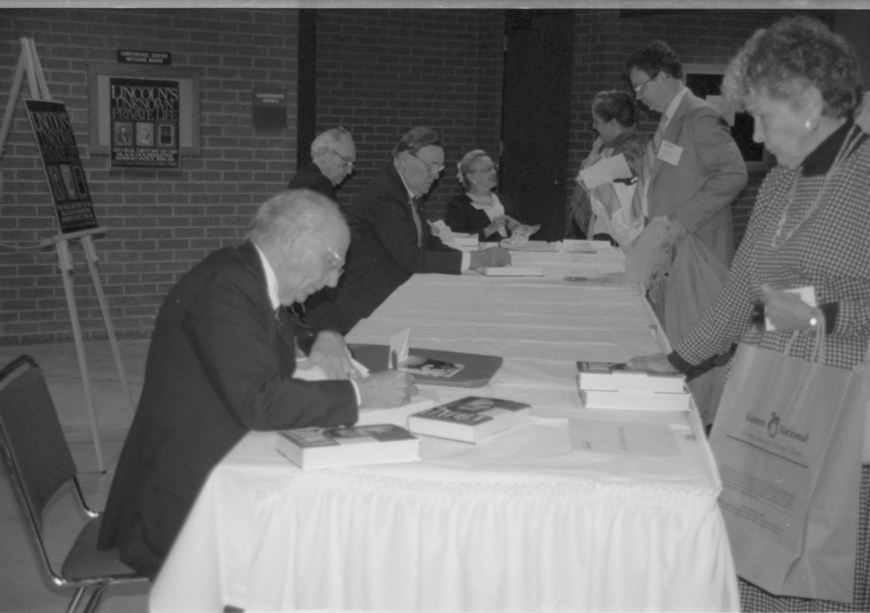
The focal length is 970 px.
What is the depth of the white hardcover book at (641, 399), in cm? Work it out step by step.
Opposite edges: (580, 398), (690, 402)
Physical size ~ 22.9 cm
Apparent size = sqrt((690 - 580)**2 + (402 - 398)**2) = 110 px
Distance = focal length * physical size / apparent size = 970 * 22.9 / 110 = 201.9 cm
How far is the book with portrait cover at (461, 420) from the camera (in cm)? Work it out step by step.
Opposite edges: (415, 413), (522, 423)
Physical size ~ 19.9 cm
Apparent size = sqrt((522 - 415)**2 + (423 - 413)**2) = 107 px
Distance = focal length * physical size / apparent size = 970 * 19.9 / 107 = 180.4 cm
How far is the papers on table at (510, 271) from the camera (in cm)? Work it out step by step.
Opposite edges: (477, 271), (543, 271)
Physical size ~ 27.1 cm
Apparent size = 543 - 477 = 66 px
Distance = focal length * physical size / apparent size = 970 * 27.1 / 66 = 398.3 cm
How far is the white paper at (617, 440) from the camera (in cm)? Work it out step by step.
Opposite edges: (569, 435), (676, 441)
Physical size ~ 20.0 cm
Apparent size = sqrt((676 - 569)**2 + (441 - 435)**2) = 107 px
Distance = focal length * physical size / apparent size = 970 * 20.0 / 107 = 181.3 cm
